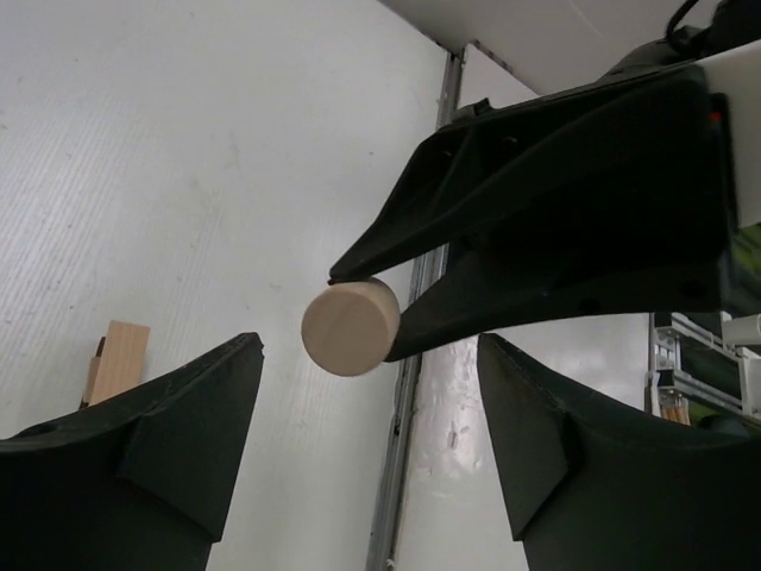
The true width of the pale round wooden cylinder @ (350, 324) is 3.2cm.
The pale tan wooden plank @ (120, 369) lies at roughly 30.1cm from the camera.
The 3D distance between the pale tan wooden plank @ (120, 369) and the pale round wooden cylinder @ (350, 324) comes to 22.4cm.
